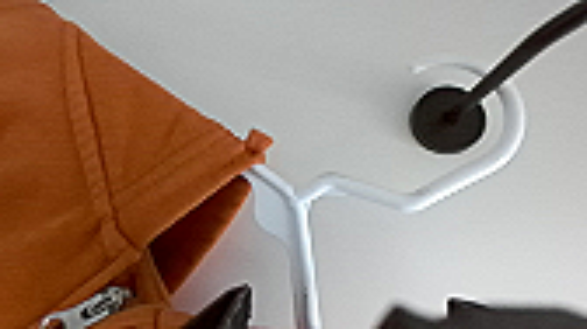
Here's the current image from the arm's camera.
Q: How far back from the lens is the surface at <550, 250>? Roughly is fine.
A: 22 centimeters.
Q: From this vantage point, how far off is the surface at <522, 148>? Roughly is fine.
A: 23 centimeters.
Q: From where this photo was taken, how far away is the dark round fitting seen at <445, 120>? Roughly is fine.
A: 23 centimeters.
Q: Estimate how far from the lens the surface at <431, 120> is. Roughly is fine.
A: 23 centimeters.
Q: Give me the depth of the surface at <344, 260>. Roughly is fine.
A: 22 centimeters.
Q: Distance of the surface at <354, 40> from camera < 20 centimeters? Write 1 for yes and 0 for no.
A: 0
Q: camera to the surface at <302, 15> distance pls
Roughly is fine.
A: 26 centimeters.
